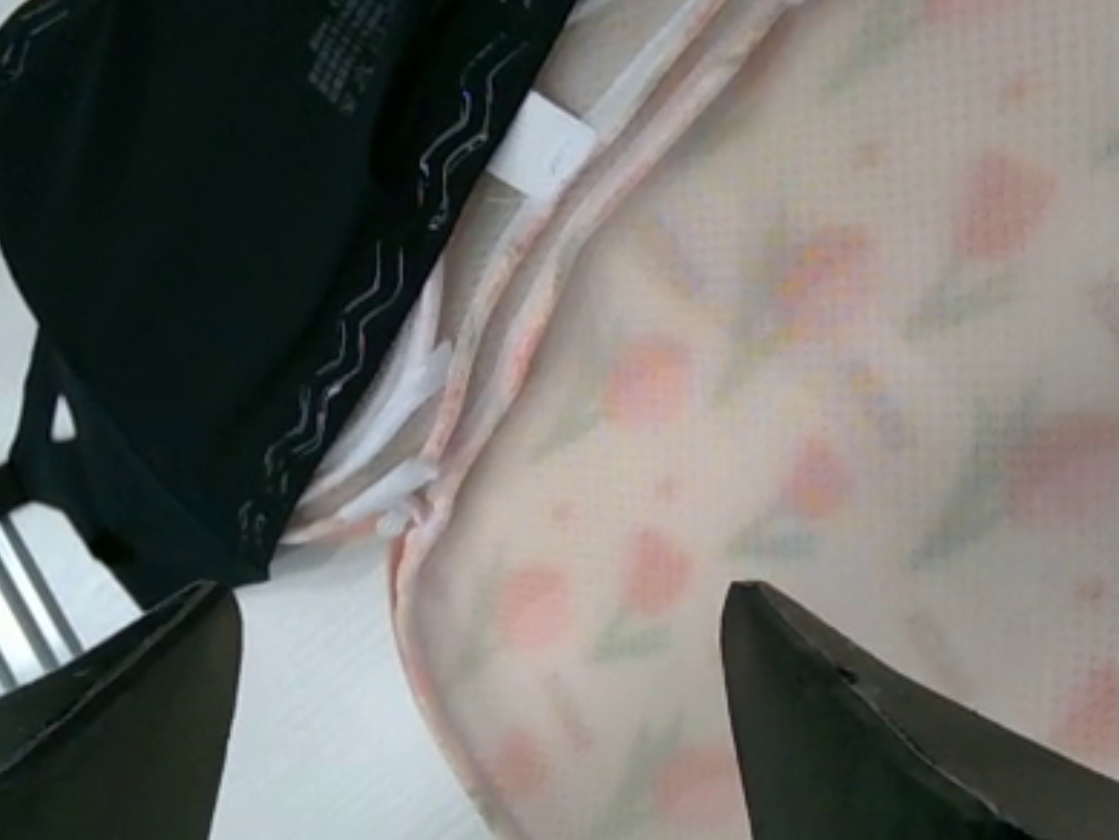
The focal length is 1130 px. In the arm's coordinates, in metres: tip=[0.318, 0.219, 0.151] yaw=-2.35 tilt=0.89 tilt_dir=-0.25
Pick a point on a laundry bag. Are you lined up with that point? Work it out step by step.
Laundry bag: pixel (982, 306)
Going straight down, the gripper lands at: (787, 474)
Offset right in the picture ≈ 0.041 m
Offset up in the picture ≈ 0.040 m
Picture right, in the arm's axes = (cos(yaw), sin(yaw)) = (cos(-2.35), sin(-2.35)) = (-0.703, -0.711)
Picture up, in the arm's axes = (-sin(yaw), cos(yaw)) = (0.711, -0.703)
Move = offset right · picture right + offset up · picture up = 0.041 · (-0.703, -0.711) + 0.040 · (0.711, -0.703) = (0.000, -0.057) m
Target = tip + move = (0.318, 0.219) + (0.000, -0.057) = (0.318, 0.162) m
Length of the move = √(0.000² + (-0.057)²) = 0.057 m
Lined up (within 0.02 m)? 0.057 ≥ 0.02, so no
